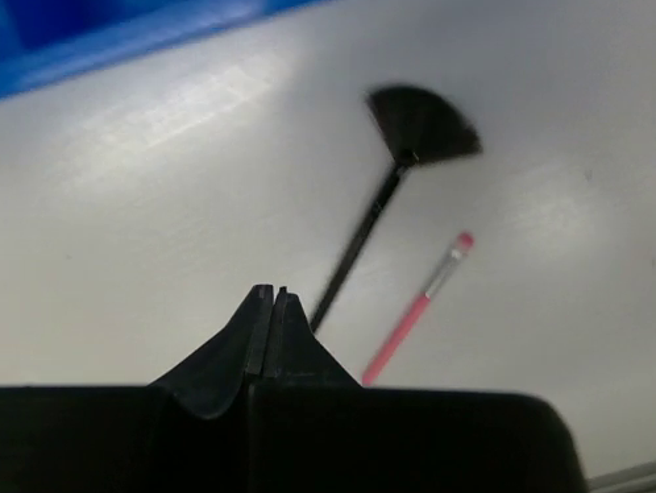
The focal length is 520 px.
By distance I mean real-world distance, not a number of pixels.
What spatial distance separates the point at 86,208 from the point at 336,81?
5.63 inches

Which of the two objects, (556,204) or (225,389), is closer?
(225,389)

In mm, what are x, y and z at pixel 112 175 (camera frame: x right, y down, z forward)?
(-109, -36, 254)

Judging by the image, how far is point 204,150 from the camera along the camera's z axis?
250 millimetres

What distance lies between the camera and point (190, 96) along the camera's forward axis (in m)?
0.240

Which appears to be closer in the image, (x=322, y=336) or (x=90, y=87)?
(x=90, y=87)

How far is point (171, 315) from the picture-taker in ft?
0.936

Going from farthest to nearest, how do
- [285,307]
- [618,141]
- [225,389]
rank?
[618,141] > [285,307] > [225,389]

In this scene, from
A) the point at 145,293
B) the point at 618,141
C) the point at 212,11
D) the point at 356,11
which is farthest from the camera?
the point at 145,293

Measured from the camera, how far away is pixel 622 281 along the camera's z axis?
0.919 ft

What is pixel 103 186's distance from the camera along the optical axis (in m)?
0.256

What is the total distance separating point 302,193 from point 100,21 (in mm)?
121

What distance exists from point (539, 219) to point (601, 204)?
30 millimetres

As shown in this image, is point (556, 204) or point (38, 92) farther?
point (556, 204)

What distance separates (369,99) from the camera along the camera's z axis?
24.2cm

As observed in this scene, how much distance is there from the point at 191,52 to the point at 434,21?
109 millimetres

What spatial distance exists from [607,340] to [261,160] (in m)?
0.213

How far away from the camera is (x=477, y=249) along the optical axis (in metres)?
0.272

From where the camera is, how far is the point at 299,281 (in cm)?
27.8

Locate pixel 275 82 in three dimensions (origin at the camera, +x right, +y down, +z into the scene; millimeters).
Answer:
(-24, -76, 238)

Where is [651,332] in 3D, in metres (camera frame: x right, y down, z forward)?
(0.176, 0.047, 0.292)

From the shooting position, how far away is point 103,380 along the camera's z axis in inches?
11.89

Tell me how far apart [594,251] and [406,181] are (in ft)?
0.346
